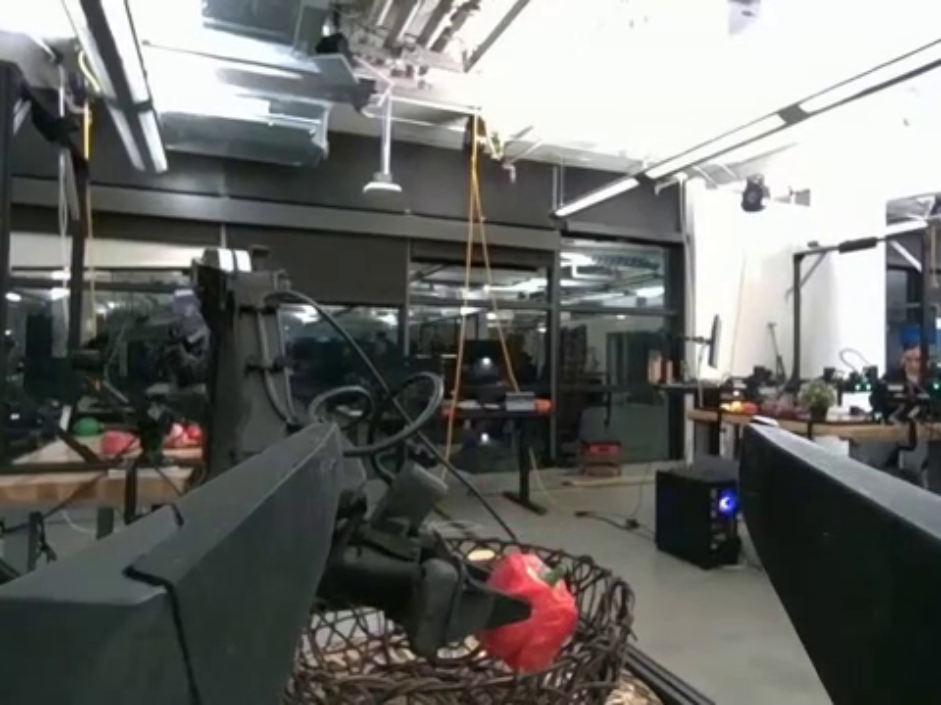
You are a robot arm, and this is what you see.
The gap between the jaw tips and the red pepper near [524, 643] is about 16.5 in.
